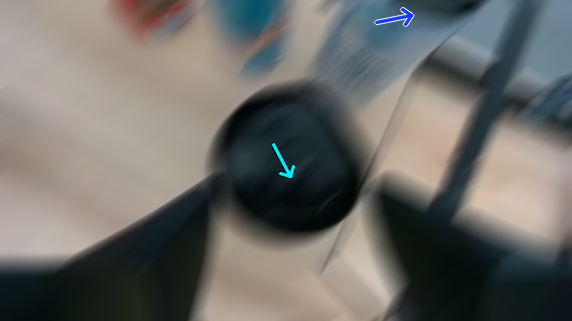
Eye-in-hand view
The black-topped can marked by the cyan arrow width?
about 5.0cm
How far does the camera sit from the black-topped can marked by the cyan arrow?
about 11.7cm
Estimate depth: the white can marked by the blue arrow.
about 13.4cm
